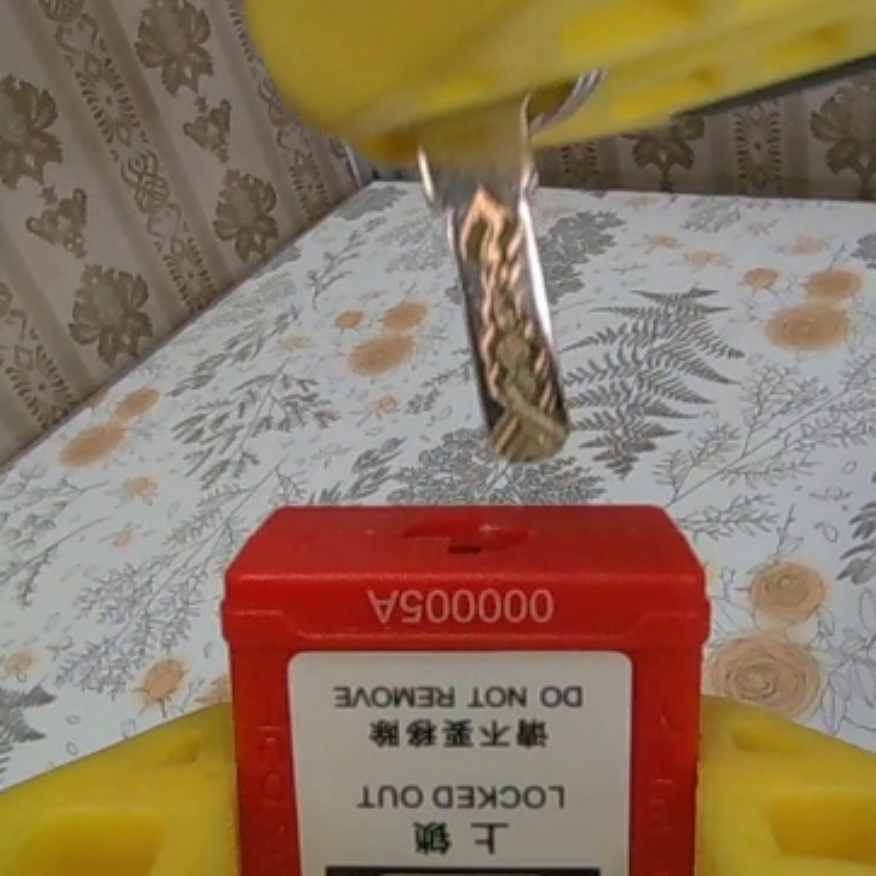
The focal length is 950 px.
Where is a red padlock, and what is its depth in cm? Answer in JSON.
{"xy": [468, 683], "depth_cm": 7.4}
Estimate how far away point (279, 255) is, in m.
0.773
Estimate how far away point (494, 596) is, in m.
0.073
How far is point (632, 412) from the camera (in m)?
0.462
